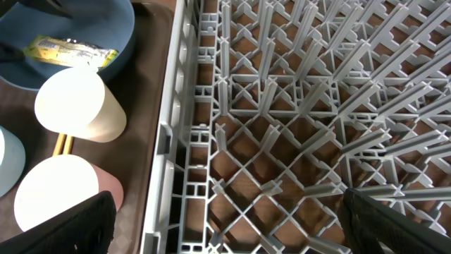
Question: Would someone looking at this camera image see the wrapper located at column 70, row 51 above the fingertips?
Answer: yes

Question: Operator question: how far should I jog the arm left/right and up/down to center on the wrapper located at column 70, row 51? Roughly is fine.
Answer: left by 22 cm / up by 3 cm

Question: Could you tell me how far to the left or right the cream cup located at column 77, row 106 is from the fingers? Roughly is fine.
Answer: left by 15 cm

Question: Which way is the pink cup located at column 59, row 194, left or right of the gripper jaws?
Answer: left

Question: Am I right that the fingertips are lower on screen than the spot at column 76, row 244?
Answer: no

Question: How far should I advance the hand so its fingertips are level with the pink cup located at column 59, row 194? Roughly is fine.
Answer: 9 cm

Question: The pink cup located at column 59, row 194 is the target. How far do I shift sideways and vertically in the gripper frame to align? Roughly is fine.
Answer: left by 15 cm / down by 7 cm

